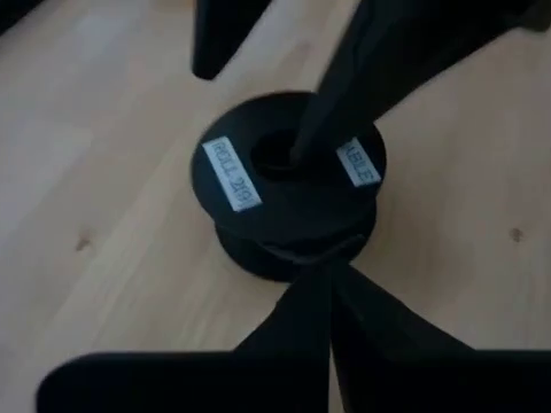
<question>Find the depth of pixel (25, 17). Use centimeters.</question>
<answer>28.5 cm</answer>
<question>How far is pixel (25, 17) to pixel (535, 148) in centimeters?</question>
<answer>34.7 cm</answer>
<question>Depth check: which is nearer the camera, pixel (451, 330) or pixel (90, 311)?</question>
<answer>pixel (451, 330)</answer>
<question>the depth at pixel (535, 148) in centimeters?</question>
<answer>16.2 cm</answer>
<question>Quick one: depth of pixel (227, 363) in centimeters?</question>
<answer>3.5 cm</answer>
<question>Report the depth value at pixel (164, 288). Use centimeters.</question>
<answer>14.8 cm</answer>
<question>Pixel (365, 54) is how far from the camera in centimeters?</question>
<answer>9.8 cm</answer>
